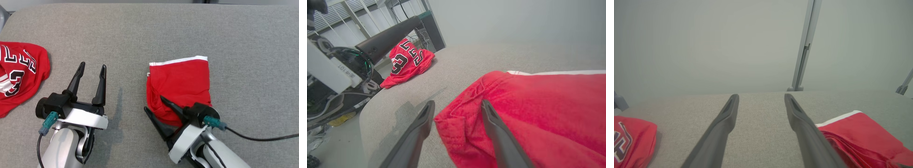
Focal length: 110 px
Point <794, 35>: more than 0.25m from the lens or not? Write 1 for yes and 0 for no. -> 1
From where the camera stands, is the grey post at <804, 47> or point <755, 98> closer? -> point <755, 98>
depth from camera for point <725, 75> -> 0.622m
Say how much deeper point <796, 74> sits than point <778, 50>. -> 0.101m
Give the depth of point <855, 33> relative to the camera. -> 0.645m
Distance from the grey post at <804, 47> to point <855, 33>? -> 0.315m
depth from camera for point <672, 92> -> 0.605m
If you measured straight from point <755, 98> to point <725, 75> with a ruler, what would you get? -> 0.323m
